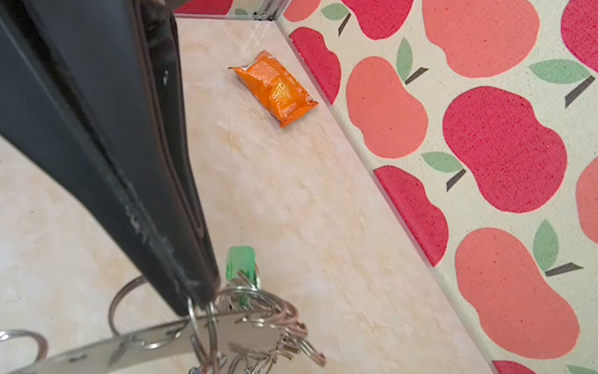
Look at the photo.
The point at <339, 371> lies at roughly 0.60 m from the camera.
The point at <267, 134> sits 0.75 m from the camera.
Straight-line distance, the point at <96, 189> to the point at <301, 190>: 0.64 m.
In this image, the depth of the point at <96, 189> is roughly 0.09 m.
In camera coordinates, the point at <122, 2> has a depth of 0.08 m.
